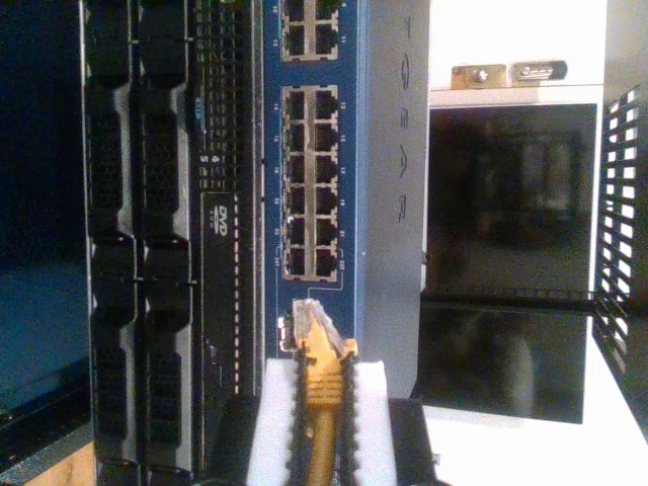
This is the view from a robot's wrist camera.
Tell me the distance from the camera to the spot at pixel [516, 183]. A rough figure will do. Reply in plain English.
The depth is 2.6 metres.
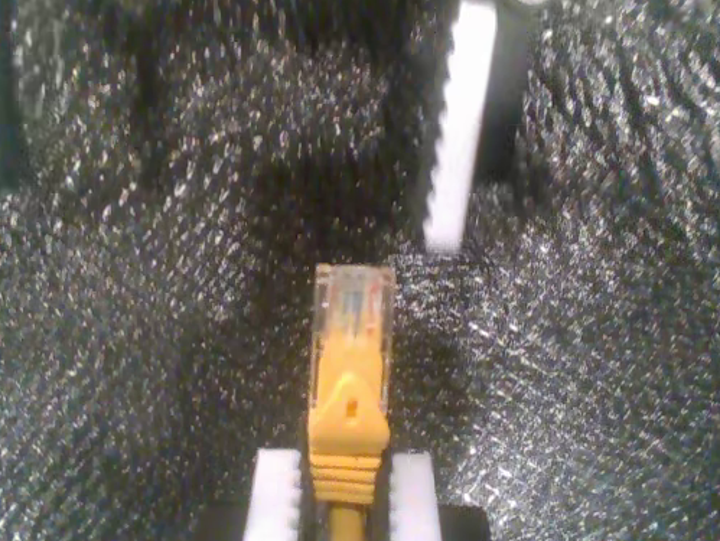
Tell me the distance from the camera to the spot at pixel [55, 502]. A rough figure will do. Reply in plain English.
The depth is 0.4 metres.
